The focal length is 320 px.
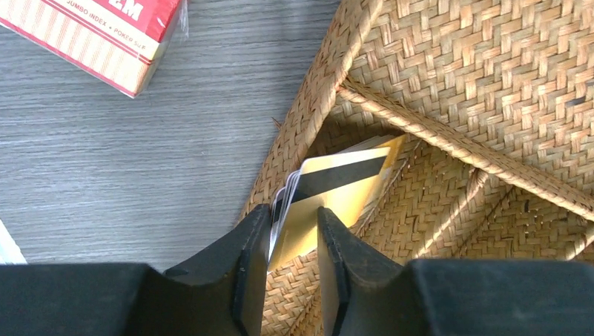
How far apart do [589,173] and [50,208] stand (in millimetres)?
362

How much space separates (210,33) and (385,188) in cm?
14.1

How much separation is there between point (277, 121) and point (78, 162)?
0.417 feet

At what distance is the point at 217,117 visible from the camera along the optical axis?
19.1cm

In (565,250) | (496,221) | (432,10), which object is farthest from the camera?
(496,221)

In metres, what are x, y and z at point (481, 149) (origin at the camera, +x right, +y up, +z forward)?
(0.099, 0.010, 0.171)

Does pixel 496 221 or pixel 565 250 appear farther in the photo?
pixel 496 221

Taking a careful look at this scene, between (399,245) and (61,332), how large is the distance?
0.19 meters

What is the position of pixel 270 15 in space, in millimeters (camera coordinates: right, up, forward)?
(-14, 79, 166)

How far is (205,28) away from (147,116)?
0.06 metres

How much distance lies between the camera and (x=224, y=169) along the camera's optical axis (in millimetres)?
207

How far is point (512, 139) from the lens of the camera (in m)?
0.20

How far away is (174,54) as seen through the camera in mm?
172

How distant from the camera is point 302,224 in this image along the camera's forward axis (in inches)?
5.69

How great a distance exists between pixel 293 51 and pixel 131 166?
0.12m

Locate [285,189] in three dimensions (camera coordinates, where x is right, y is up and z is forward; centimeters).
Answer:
(-0.5, -0.9, 13.3)

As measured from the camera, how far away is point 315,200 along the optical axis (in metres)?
0.14

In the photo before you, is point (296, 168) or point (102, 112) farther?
point (102, 112)

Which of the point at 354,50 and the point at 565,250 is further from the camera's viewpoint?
the point at 565,250

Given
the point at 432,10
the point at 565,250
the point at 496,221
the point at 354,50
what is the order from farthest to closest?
the point at 496,221 > the point at 565,250 > the point at 432,10 > the point at 354,50

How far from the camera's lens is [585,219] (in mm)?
183

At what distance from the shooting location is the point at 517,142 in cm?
20.2

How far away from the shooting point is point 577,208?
0.548 ft
